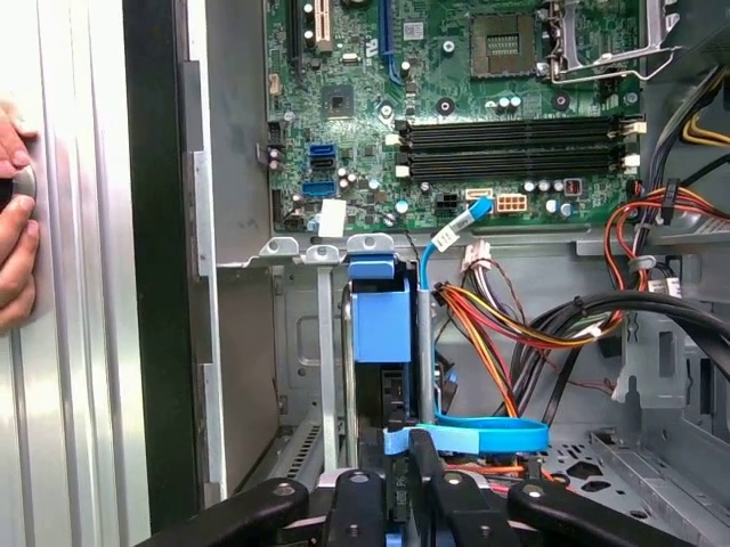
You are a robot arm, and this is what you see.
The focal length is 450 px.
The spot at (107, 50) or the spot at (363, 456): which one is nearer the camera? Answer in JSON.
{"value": "spot at (363, 456)"}

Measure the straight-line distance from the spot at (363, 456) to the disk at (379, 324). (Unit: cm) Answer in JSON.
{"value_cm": 5.3}

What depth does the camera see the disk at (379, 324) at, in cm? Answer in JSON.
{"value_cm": 16.9}

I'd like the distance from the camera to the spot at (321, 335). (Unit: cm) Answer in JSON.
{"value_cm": 17.4}

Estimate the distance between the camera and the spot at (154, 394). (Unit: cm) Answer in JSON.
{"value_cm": 16.0}

